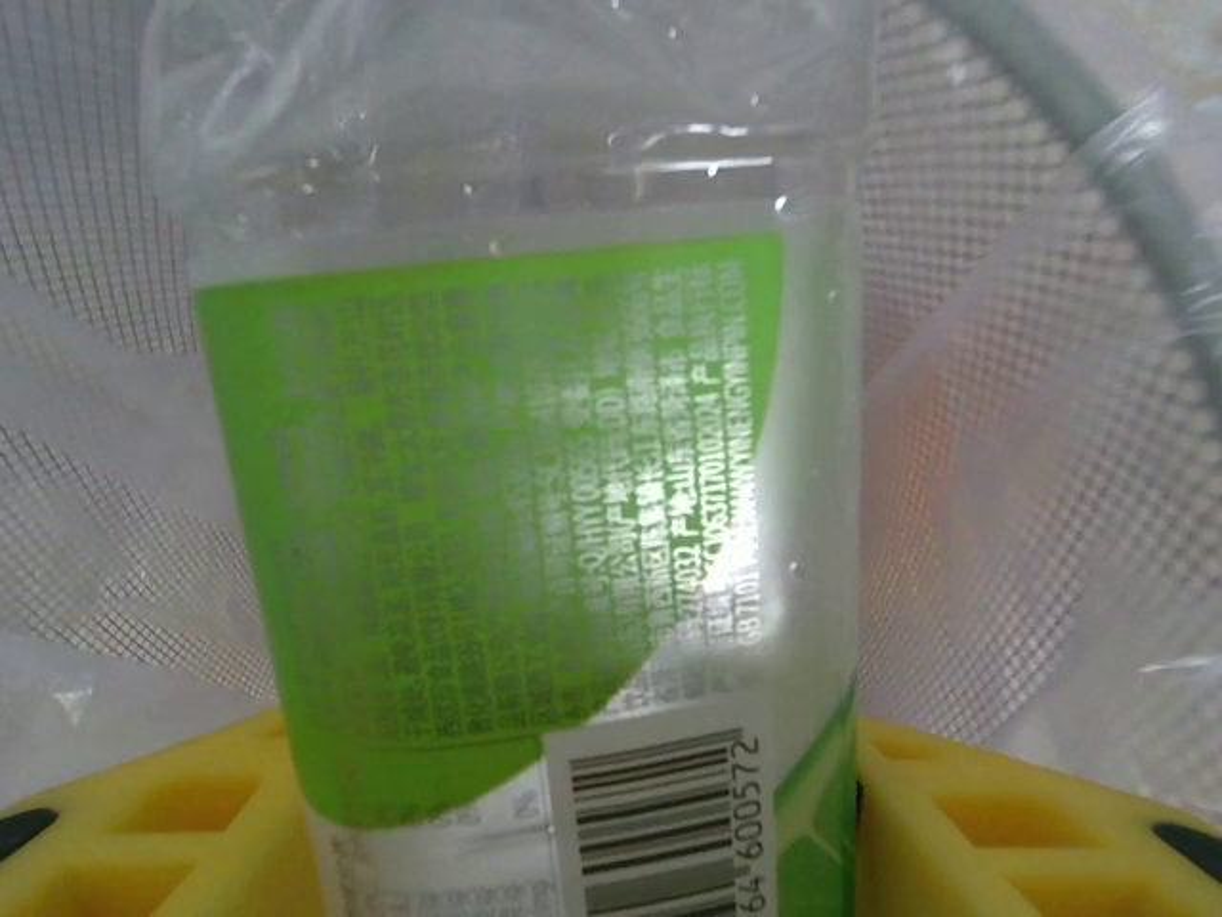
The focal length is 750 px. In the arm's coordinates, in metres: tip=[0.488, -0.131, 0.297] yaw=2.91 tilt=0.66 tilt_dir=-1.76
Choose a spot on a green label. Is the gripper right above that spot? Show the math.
Green label: at (493, 453)
Spot straight below the gripper: (604, 739)
Gap right in the picture ≈ -0.006 m
Gap up in the picture ≈ 0.026 m
Picture right, in the arm's axes = (cos(yaw), sin(yaw)) = (cos(2.91), sin(2.91)) = (-0.973, 0.230)
Picture up, in the arm's axes = (-sin(yaw), cos(yaw)) = (-0.230, -0.973)
Move = gap right * picture right + gap up * picture up = -0.006 * (-0.973, 0.230) + 0.026 * (-0.230, -0.973) = (0.000, -0.027) m
Goal = tip + move = (0.488, -0.131) + (0.000, -0.027) = (0.488, -0.158) m
Length of the move = sqrt(0.000^2 + (-0.027)^2) = 0.027 m
Lined up (within 0.02 m)? 0.027 >= 0.02, so no
